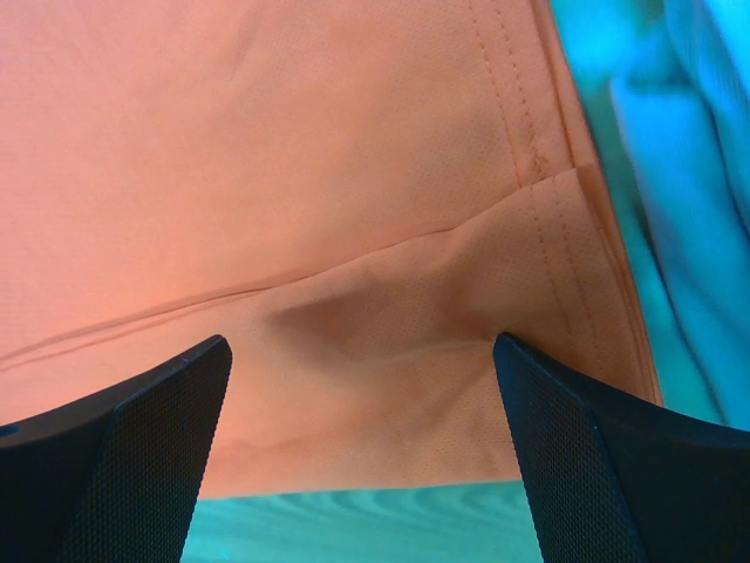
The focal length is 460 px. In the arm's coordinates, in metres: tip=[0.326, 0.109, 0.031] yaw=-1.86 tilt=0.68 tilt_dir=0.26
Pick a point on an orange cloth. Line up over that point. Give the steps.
Orange cloth: pixel (353, 188)
Going straight down, the gripper lands at: (373, 331)
Gap right in the image ≈ -0.009 m
Gap up in the image ≈ 0.048 m
Image right, in the arm's axes = (cos(yaw), sin(yaw)) = (cos(-1.86), sin(-1.86)) = (-0.285, -0.958)
Image up, in the arm's axes = (-sin(yaw), cos(yaw)) = (0.958, -0.285)
Move = gap right × image right + gap up × image up = -0.009 × (-0.285, -0.958) + 0.048 × (0.958, -0.285) = (0.049, -0.005) m
Goal = tip + move = (0.326, 0.109) + (0.049, -0.005) = (0.375, 0.104) m
Distance to move = √(0.049² + (-0.005)²) = 0.049 m
Already lined up (within 0.02 m)? 0.049 ≥ 0.02, so no
